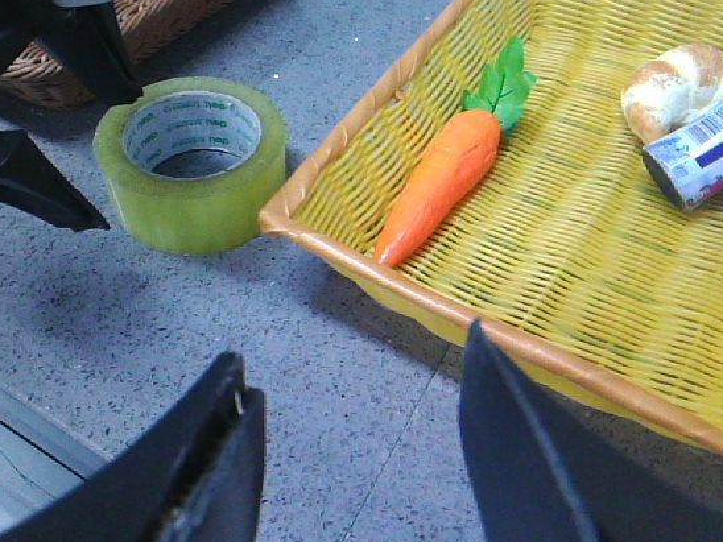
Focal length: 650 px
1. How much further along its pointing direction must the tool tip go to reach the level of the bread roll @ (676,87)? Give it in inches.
Approximately 13in.
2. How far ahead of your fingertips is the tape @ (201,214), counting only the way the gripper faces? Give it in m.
I'd say 0.24m.
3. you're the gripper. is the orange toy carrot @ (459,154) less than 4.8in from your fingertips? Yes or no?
no
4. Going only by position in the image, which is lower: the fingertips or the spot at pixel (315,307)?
In the image, the fingertips appear lower than the spot at pixel (315,307).
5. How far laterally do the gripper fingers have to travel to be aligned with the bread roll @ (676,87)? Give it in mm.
Looks like 212mm right.
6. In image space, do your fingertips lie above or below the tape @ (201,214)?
In the picture, the fingertips are below the tape @ (201,214).
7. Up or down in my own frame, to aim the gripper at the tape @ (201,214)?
Go down.
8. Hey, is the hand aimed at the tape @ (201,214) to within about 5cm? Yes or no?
no
